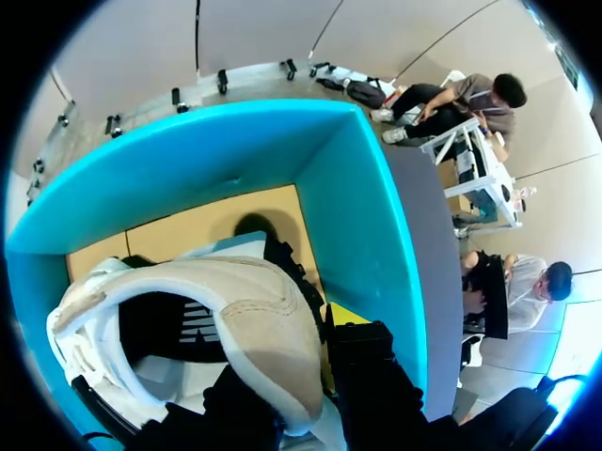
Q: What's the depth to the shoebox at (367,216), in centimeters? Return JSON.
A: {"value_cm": 12.1}
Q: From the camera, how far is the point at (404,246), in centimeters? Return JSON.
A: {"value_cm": 10.0}
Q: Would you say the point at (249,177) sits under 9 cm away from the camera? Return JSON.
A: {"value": false}
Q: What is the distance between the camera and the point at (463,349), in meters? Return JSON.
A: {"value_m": 0.754}
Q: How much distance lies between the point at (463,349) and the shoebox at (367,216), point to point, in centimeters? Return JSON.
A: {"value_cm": 127.0}
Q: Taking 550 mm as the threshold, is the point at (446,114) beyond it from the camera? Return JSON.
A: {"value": true}
